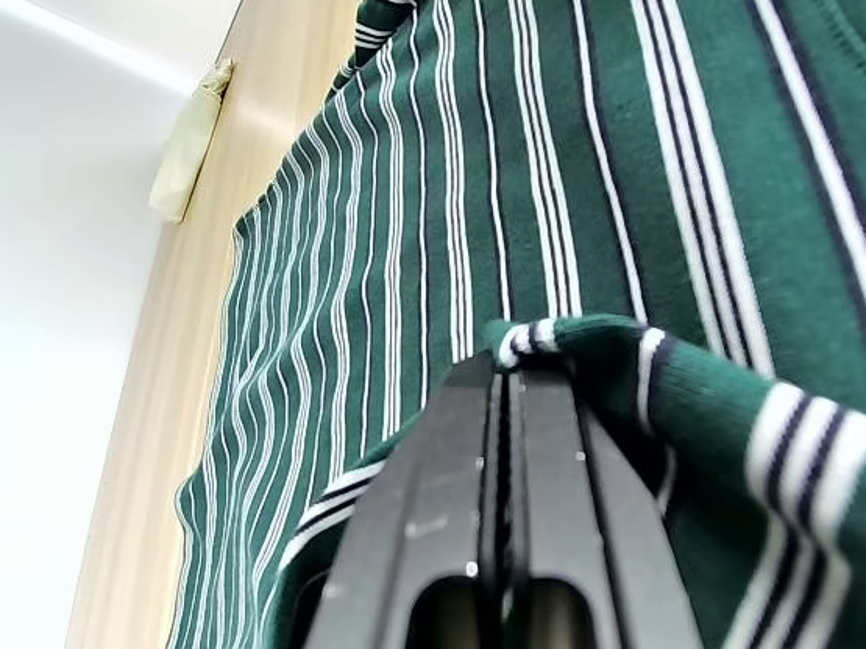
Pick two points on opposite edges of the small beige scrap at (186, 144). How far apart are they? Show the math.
Actual size ≈ 20.4 cm
Edges: (162, 215), (214, 67)
Size in pixels = √((214 - 162)² + (215 - 67)²) = 157 px
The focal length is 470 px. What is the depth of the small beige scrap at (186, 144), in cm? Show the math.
Distance from the camera = focal length · actual size / size in pixels = 470 · 20.4 / 157 = 61.1 cm
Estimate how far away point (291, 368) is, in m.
0.23
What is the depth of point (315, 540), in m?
0.08
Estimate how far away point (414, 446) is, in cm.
6.3
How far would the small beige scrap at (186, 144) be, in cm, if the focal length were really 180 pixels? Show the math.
Distance from the camera = focal length · actual size / size in pixels = 180 · 20.4 / 157 = 23.4 cm
